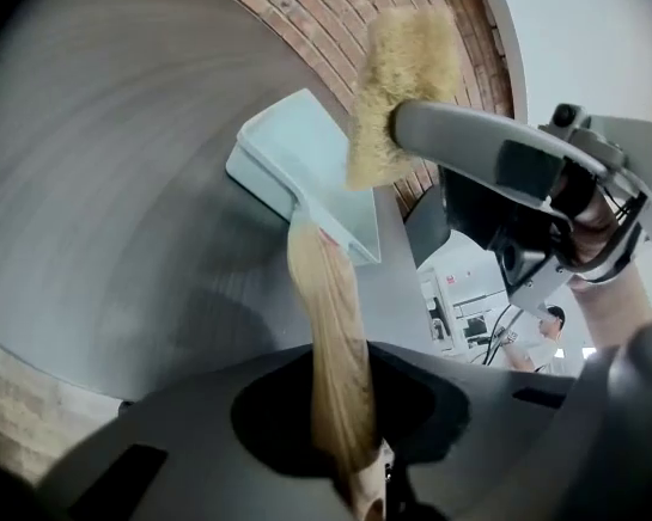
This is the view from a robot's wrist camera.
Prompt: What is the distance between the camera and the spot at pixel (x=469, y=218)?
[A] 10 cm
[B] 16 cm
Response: [A] 10 cm

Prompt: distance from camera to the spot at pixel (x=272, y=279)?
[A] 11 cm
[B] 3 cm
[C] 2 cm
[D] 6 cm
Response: [A] 11 cm

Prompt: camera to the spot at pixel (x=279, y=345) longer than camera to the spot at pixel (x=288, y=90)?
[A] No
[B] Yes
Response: [A] No

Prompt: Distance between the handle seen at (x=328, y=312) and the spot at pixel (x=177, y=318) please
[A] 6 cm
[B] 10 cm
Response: [A] 6 cm

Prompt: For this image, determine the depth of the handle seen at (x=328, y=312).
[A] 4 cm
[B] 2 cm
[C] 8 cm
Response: [C] 8 cm

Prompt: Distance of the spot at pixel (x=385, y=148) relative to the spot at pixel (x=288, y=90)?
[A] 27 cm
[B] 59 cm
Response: [A] 27 cm

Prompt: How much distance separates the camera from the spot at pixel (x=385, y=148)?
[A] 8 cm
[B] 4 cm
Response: [A] 8 cm

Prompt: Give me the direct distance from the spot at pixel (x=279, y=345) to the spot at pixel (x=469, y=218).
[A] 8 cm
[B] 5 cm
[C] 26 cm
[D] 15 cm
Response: [D] 15 cm

